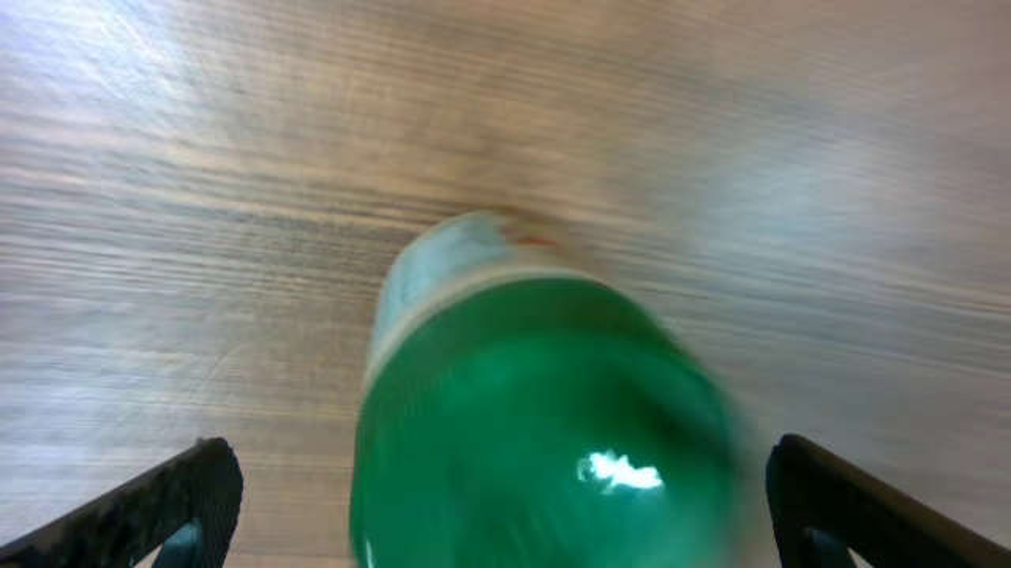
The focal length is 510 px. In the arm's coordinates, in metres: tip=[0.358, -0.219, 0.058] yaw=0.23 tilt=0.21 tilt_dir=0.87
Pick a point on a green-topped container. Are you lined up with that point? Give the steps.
Green-topped container: at (537, 418)
Spot straight below the gripper: (466, 319)
Gap right in the image ≈ 0.002 m
Gap up in the image ≈ 0.022 m (measured parallel to the ground, though from here the point appears below the landing spot)
Image right, in the arm's axes = (cos(yaw), sin(yaw)) = (cos(0.23), sin(0.23)) = (0.974, 0.228)
Image up, in the arm's axes = (-sin(yaw), cos(yaw)) = (-0.228, 0.974)
Move = gap right × image right + gap up × image up = 0.002 × (0.974, 0.228) + 0.022 × (-0.228, 0.974) = (-0.003, 0.022) m
New position = tip + move = (0.358, -0.219) + (-0.003, 0.022) = (0.355, -0.197) m
Distance to move = √((-0.003)² + 0.022²) = 0.022 m
Lined up (within 0.02 m)? 0.022 ≥ 0.02, so no
